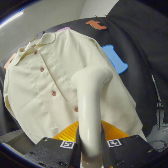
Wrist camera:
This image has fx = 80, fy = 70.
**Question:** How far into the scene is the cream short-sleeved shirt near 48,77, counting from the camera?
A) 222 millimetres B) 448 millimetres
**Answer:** A

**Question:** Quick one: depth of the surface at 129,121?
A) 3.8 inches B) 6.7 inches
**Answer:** B

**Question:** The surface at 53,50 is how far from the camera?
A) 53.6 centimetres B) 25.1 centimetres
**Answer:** B

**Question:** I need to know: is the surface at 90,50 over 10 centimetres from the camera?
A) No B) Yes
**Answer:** B

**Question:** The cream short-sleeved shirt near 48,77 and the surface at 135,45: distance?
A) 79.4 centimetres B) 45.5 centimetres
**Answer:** A

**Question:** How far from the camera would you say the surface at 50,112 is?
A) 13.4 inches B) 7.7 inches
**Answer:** B

